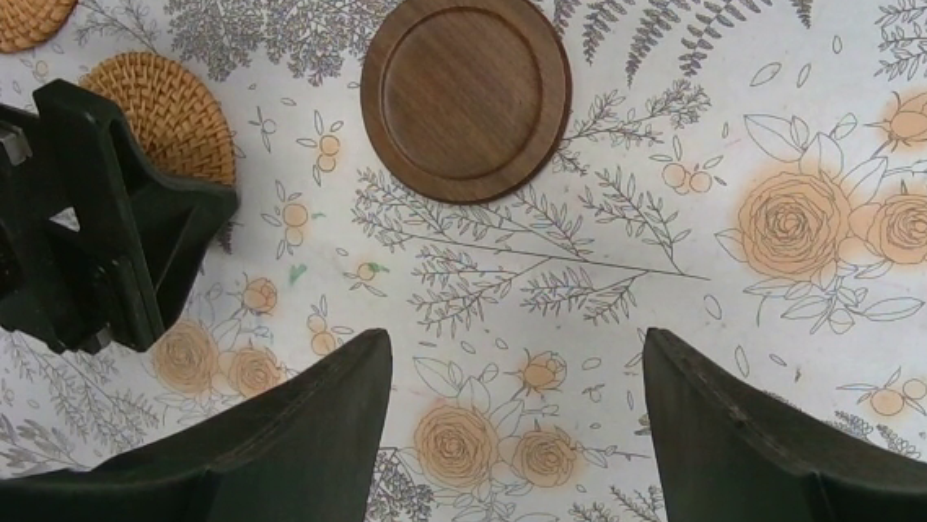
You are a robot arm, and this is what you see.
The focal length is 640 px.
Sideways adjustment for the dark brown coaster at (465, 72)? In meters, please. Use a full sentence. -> The off-center distance of the dark brown coaster at (465, 72) from the gripper centerline is 0.022 meters to the left.
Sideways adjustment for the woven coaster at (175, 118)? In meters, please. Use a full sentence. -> The off-center distance of the woven coaster at (175, 118) from the gripper centerline is 0.160 meters to the left.
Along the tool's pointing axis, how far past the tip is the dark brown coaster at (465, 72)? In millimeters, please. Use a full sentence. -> For the fingertips to be even with the dark brown coaster at (465, 72), the arm must advance 144 millimeters.
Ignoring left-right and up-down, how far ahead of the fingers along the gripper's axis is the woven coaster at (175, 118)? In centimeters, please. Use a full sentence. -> Measured along the approach axis, the fingertips are short of the woven coaster at (175, 118) by 15.9 centimeters.
